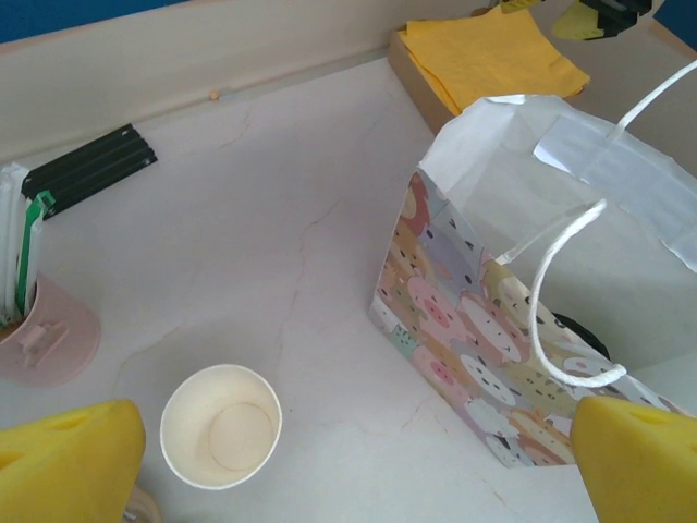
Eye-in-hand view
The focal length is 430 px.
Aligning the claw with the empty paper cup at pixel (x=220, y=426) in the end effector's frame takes 12.7 cm left and 24.9 cm down.
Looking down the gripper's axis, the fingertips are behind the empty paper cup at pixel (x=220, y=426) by 23.0 cm.
